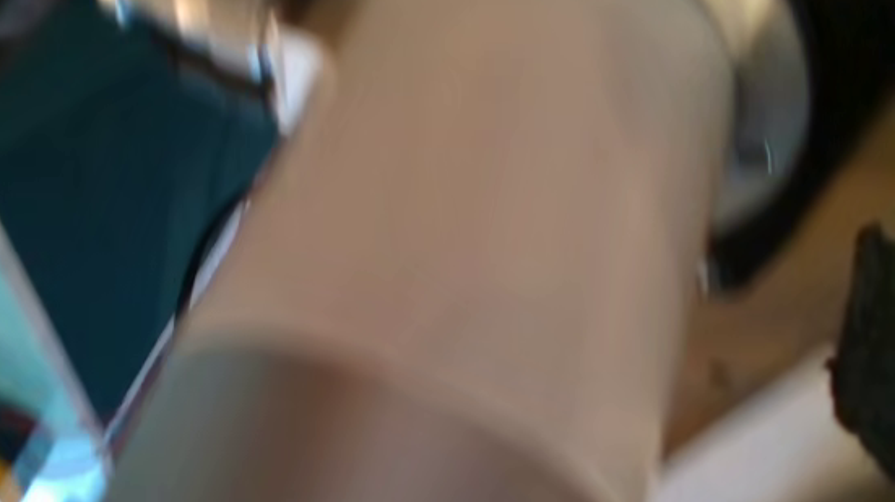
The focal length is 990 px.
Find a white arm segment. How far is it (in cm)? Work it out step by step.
Position in the image: (505, 210)
Endpoints: (238, 235), (659, 452)
Apparent span = sqrt((659 - 238)**2 + (452 - 235)**2) = 474 px
True span ~ 8.0 cm
Distance from the camera = focal length * true span / apparent span = 990 * 8.0 / 474 = 16.7 cm
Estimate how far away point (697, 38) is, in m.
0.196
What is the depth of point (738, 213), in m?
0.255
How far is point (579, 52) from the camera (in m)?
0.180
